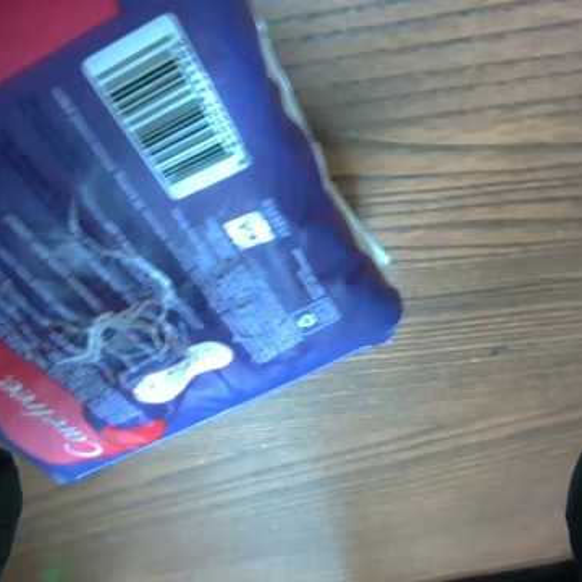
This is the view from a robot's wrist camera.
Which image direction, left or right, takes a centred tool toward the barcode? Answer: left
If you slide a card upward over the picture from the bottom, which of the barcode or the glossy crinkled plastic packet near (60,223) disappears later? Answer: the barcode
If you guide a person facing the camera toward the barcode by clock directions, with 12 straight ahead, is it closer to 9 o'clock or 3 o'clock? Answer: 3 o'clock
